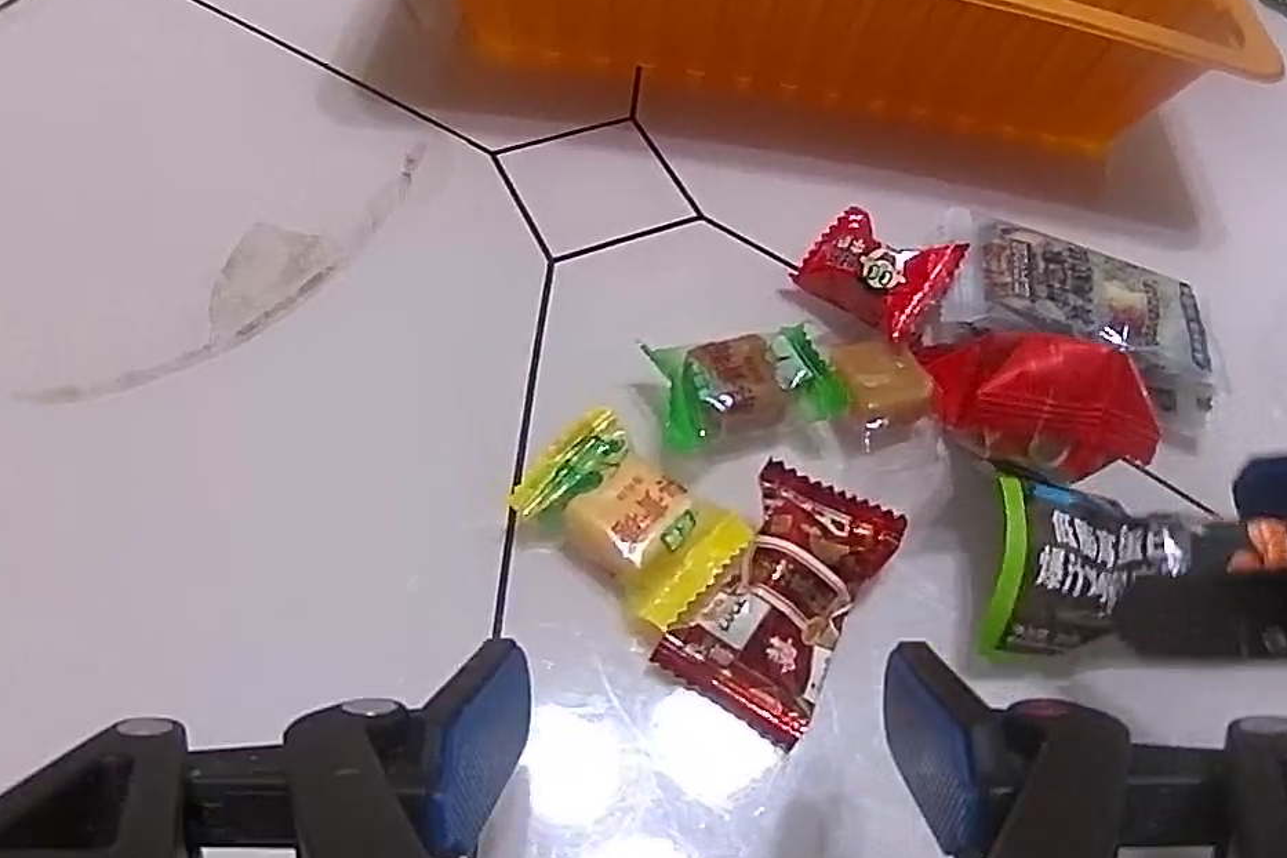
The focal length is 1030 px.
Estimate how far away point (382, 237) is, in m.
0.263
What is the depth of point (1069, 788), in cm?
8.4
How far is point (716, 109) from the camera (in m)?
0.311
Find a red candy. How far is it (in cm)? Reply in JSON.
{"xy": [1055, 406], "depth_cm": 21.0}
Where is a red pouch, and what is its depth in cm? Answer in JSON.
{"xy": [756, 649], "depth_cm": 20.2}
